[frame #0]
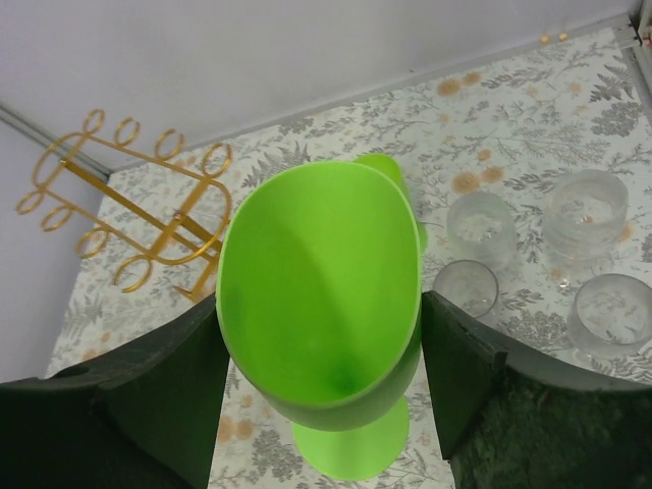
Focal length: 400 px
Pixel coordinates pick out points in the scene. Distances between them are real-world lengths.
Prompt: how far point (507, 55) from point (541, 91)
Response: 10.5cm

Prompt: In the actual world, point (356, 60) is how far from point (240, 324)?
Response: 69.6cm

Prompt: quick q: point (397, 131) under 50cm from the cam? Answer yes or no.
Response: no

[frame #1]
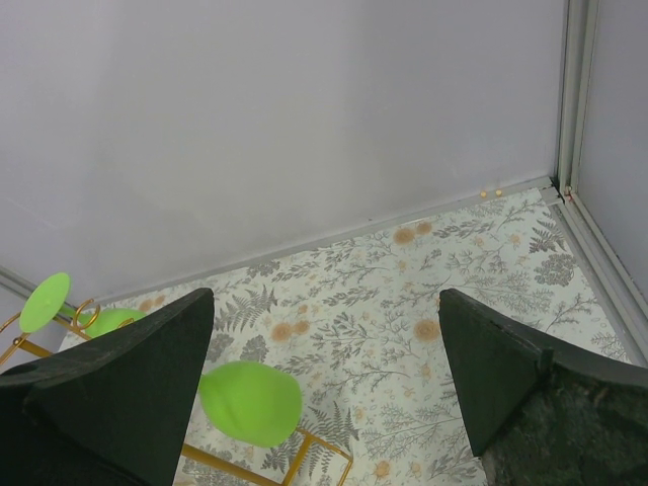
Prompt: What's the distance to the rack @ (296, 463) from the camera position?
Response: 52.8cm

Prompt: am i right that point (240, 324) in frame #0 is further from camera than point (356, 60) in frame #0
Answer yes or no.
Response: no

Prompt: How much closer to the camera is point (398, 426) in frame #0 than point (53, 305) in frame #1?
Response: 19.7cm

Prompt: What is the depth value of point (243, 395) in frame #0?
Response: 61.3cm

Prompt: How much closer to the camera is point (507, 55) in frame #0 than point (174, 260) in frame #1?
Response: 22.4cm

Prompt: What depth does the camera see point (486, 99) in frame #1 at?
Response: 61.9cm

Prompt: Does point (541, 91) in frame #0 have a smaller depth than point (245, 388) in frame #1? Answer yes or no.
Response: no

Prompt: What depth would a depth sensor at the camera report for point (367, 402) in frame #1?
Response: 59.2cm

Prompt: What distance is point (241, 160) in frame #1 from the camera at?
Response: 69.3cm

